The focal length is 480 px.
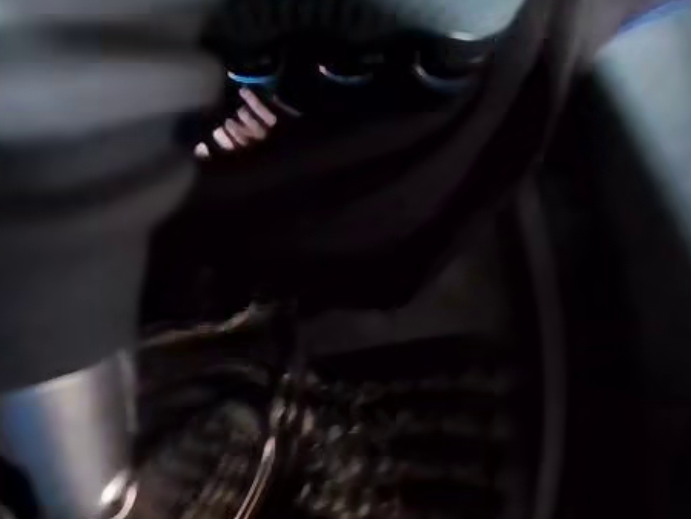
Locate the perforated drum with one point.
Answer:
(390, 499)

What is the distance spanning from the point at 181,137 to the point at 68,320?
30 millimetres

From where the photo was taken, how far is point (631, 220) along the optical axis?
0.161 metres

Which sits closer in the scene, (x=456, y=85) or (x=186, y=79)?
(x=186, y=79)

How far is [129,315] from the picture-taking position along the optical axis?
0.072 metres

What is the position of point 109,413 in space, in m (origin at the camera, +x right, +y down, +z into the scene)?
(-0.039, 0.025, 0.074)

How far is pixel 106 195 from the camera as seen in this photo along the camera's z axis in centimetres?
5.8

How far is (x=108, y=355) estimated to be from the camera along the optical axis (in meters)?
0.071

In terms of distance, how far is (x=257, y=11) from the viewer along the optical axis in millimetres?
68

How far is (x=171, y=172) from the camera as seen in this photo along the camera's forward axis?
0.064 meters

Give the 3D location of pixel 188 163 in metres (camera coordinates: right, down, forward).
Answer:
(-0.022, -0.013, 0.066)

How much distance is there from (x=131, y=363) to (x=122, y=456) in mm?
18

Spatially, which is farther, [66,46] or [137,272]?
[137,272]

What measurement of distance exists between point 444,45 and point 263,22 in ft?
0.108

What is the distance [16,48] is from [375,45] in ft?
0.201

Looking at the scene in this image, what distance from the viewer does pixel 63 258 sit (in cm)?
5.9

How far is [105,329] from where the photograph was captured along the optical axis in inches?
2.71

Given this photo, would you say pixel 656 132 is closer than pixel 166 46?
No
